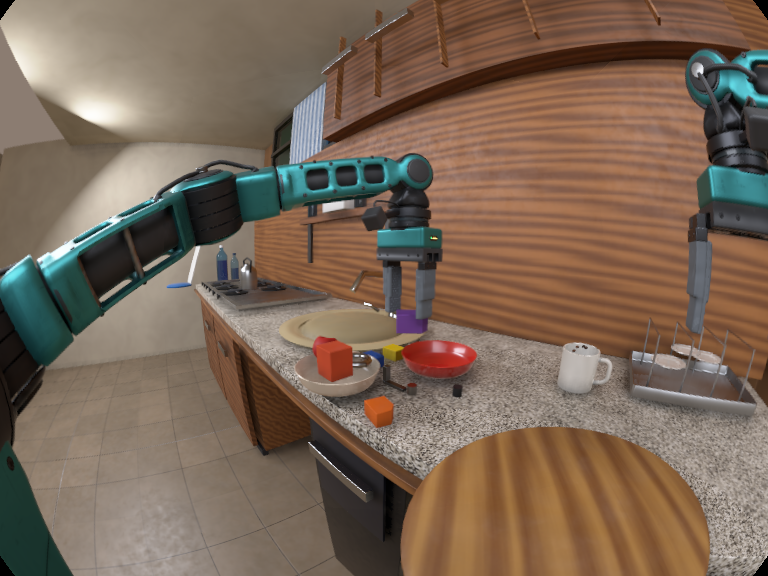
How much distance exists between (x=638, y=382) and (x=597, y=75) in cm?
91.4

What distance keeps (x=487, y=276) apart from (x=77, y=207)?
4000mm

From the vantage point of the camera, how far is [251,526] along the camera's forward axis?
0.85m

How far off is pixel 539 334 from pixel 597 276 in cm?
27.2

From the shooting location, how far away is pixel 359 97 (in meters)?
1.21

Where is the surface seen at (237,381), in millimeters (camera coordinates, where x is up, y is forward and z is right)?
(-502, 1319, -787)

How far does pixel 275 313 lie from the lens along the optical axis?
123.8 cm

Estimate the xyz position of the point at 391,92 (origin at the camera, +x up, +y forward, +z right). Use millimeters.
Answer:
(875, 1054, 34)

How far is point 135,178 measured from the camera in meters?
2.21

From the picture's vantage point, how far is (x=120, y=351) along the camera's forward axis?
2.26 meters

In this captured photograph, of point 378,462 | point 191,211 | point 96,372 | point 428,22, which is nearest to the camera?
point 191,211

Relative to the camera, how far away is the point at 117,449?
1.02 metres

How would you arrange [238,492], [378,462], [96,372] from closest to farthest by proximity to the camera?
[378,462]
[238,492]
[96,372]

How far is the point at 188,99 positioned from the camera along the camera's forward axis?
5.479 ft

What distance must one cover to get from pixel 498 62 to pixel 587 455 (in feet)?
3.58

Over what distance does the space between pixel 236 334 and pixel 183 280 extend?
8.481 ft

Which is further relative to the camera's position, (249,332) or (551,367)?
(249,332)

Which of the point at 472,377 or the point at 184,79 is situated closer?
the point at 472,377

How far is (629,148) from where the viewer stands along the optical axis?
0.53 m

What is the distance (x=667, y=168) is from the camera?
17.86 inches

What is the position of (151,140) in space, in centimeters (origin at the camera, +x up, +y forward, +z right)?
(174.2, 220.2, -274.6)

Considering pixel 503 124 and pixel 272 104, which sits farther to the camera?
pixel 272 104

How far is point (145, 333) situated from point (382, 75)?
3547 mm
